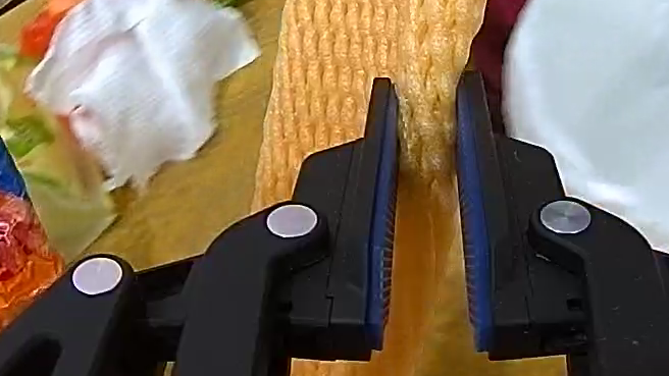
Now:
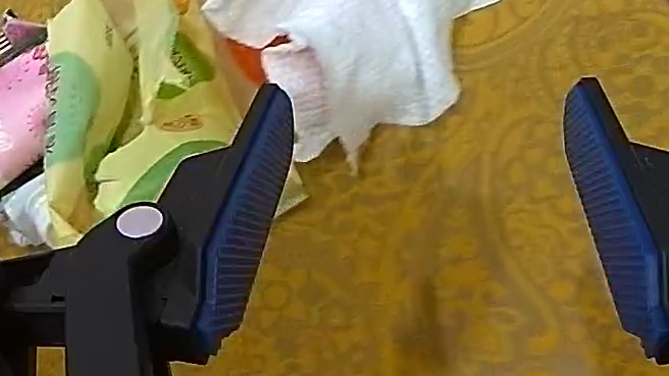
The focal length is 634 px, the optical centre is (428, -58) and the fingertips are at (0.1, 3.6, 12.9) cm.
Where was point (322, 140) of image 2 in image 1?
[120, 175]
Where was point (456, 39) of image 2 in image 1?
[220, 92]
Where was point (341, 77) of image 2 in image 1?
[113, 126]
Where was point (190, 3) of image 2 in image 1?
[22, 91]
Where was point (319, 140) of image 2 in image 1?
[117, 175]
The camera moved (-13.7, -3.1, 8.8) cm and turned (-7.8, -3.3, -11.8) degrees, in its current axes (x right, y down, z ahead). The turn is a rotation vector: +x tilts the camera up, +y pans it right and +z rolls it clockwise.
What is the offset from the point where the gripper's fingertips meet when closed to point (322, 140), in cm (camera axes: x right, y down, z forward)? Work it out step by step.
Same point in image 1: (120, 175)
Lens distortion: too large to triangulate
Depth ≈ 26.0 cm
Right of the camera ≈ -4.5 cm
Down from the camera ≈ 8.5 cm
From the fingertips = (right, down, depth) - fingertips = (-4.5, 8.5, 26.0) - (0.1, 3.6, 12.9) = (-4.6, 4.9, 13.1) cm
Would the fingertips close on that exact spot? no
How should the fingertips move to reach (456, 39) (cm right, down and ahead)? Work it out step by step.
Same point in image 1: (220, 92)
Lens distortion: too large to triangulate
Depth ≈ 31.5 cm
Right of the camera = (x - centre x) × depth / focal length = (456 - 428) × 31.5 / 634 = 1.4 cm
Down from the camera = (y - centre y) × depth / focal length = (39 - (-58)) × 31.5 / 634 = 4.8 cm
From the fingertips = (right, down, depth) - fingertips = (1.4, 4.8, 31.5) - (0.1, 3.6, 12.9) = (1.3, 1.2, 18.6) cm
Would the fingertips close on that exact spot? no
